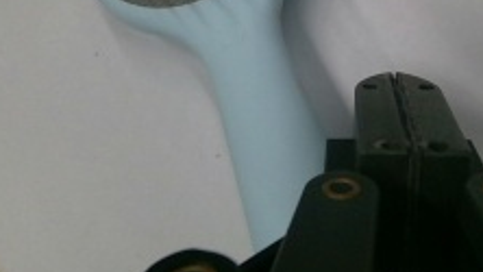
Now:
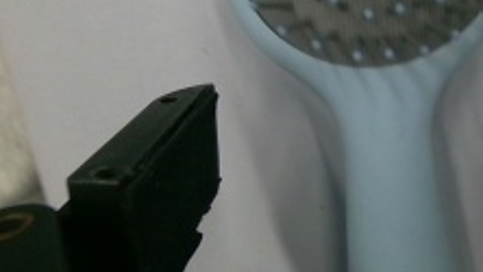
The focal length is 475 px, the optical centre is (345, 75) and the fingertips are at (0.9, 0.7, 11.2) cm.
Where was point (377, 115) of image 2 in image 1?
[219, 32]
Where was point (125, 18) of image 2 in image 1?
[28, 49]
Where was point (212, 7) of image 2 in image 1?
[99, 17]
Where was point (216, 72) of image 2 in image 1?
[109, 68]
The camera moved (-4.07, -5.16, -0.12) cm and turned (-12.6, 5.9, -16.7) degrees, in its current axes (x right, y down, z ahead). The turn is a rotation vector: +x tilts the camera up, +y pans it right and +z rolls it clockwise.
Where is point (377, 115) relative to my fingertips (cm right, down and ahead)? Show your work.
Match in image 1: (219, 32)
Lens distortion: small
Corrected for the turn = (219, 32) rotated by (12.6, -5.9, 16.7) degrees = (192, -125)
Shift in y = -125 − 115 = -240 px
Pixels from centre = -125 − 75 = -200 px
Depth = (focal length × move down − pixels from centre × move ahead) / shift = (475 × (-5.16) − (-200) × (-0.12)) / (-240) = (-2451 − 24) / (-240) = -2475 / (-240) = 10.3 cm
Right of the camera = (x − centre x) × depth / focal length = (377 − 345) × 10.3 / 475 = 0.7 cm
Down from the camera = (y − centre y) × depth / focal length = (115 − 75) × 10.3 / 475 = 0.9 cm
Offset = (right, down, depth) − fingertips = (0.7, 0.9, 10.3) − (0.9, 0.7, 11.2) = (-0.2, 0.2, -0.9) cm
Between the fingers? yes
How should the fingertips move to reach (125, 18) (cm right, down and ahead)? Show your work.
Match in image 1: (28, 49)
Lens distortion: small
Corrected for the turn = (28, 49) rotated by (12.6, -5.9, 16.7) degrees = (-30, -177)
Shift in y = -177 − 18 = -195 px
Pixels from centre = -177 − 75 = -252 px
Depth = (focal length × move down − pixels from centre × move ahead) / shift = (475 × (-5.16) − (-252) × (-0.12)) / (-195) = (-2451 − 30.24) / (-195) = -2481.24 / (-195) = 12.7 cm
Right of the camera = (x − centre x) × depth / focal length = (125 − 345) × 12.7 / 475 = -5.9 cm
Down from the camera = (y − centre y) × depth / focal length = (18 − 75) × 12.7 / 475 = -1.5 cm
Offset = (right, down, depth) − fingertips = (-5.9, -1.5, 12.7) − (0.9, 0.7, 11.2) = (-6.8, -2.2, 1.5) cm
Between the fingers? no
